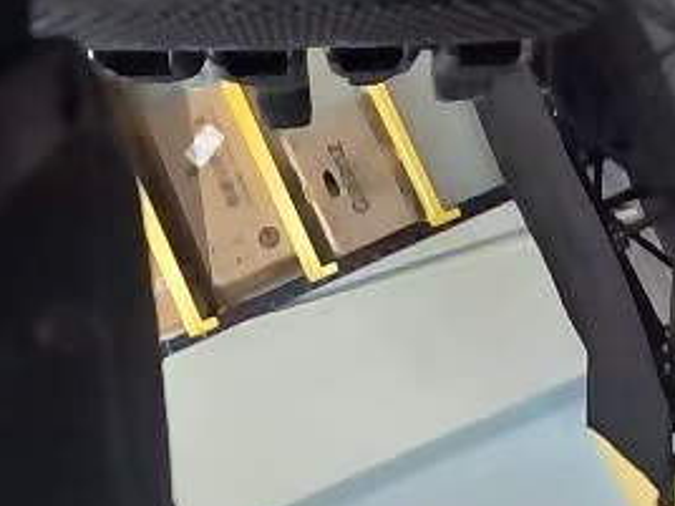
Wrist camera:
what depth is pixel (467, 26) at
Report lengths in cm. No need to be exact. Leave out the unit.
8
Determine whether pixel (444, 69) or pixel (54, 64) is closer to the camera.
pixel (54, 64)
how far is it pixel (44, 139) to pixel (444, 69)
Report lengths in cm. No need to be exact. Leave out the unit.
7
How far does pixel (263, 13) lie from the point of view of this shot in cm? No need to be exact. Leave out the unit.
7
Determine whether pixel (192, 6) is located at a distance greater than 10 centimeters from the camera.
no
